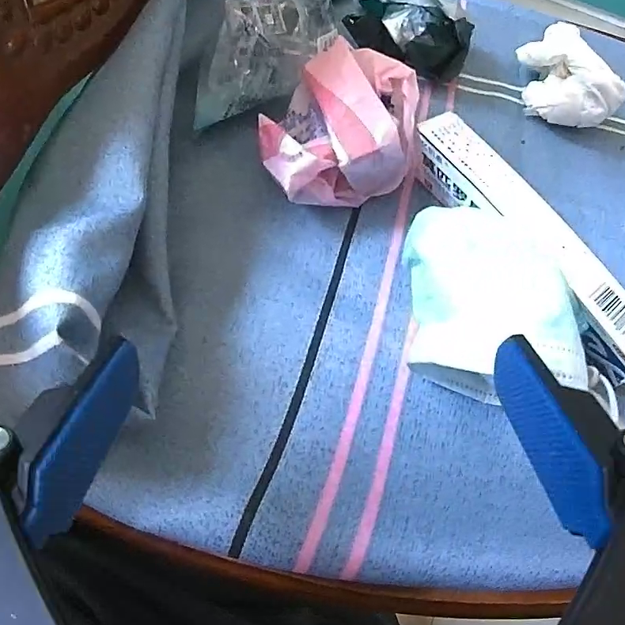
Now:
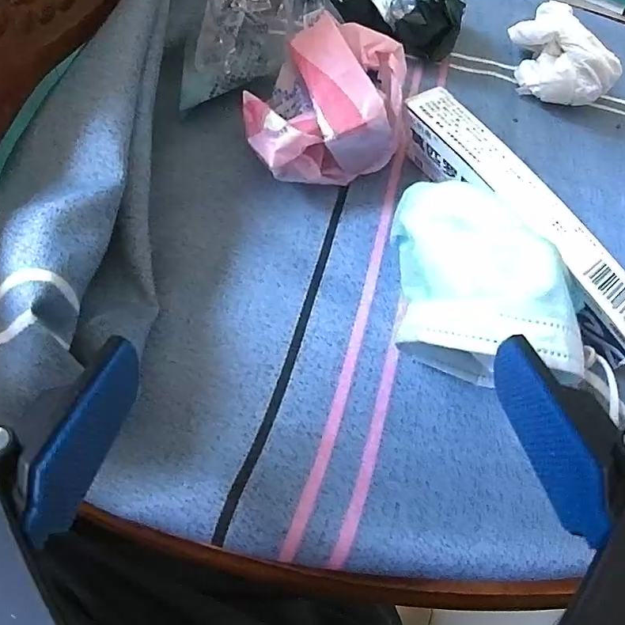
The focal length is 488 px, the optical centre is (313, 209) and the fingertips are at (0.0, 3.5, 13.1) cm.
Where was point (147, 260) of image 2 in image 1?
[165, 280]
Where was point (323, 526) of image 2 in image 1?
[336, 538]
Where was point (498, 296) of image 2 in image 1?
[505, 316]
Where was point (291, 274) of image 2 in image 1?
[305, 294]
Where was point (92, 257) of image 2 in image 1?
[114, 278]
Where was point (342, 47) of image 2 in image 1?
[356, 72]
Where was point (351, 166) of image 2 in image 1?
[364, 189]
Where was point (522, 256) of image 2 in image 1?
[529, 279]
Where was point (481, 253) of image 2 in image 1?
[489, 277]
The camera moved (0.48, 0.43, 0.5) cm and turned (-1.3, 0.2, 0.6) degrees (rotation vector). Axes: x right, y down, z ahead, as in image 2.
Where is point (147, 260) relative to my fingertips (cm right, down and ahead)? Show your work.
Match in image 1: (165, 280)
Lens distortion: too large to triangulate
Depth ≈ 16.1 cm
Right of the camera ≈ -5.7 cm
Down from the camera ≈ 1.8 cm
From the fingertips = (right, down, depth) - fingertips = (-5.7, 1.8, 16.1) - (0.0, 3.5, 13.1) = (-5.7, -1.7, 3.0) cm
Between the fingers? no
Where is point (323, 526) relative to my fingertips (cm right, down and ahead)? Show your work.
Match in image 1: (336, 538)
Lens distortion: too large to triangulate
Depth ≈ 12.1 cm
Right of the camera ≈ 0.3 cm
Down from the camera ≈ 9.3 cm
From the fingertips = (right, down, depth) - fingertips = (0.3, 9.3, 12.1) - (0.0, 3.5, 13.1) = (0.3, 5.8, -1.0) cm
Between the fingers? no
